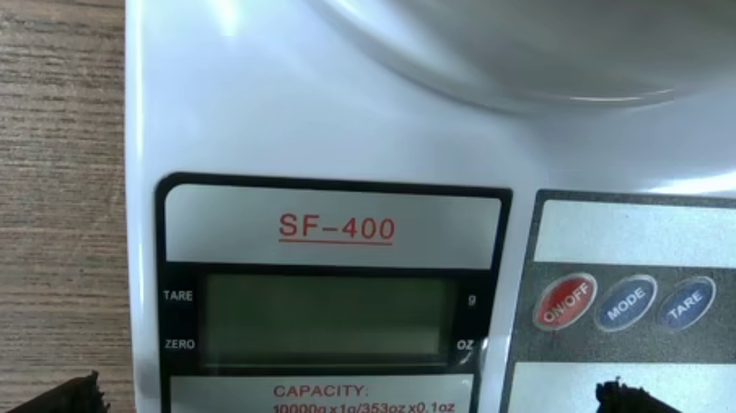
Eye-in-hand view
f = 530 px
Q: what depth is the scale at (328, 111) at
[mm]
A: approx. 98 millimetres
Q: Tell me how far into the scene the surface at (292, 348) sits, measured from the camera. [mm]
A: approx. 107 millimetres
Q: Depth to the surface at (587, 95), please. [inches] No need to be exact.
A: approx. 4 inches
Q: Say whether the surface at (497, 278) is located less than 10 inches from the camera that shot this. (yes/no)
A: yes
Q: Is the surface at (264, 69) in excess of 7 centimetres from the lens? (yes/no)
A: yes
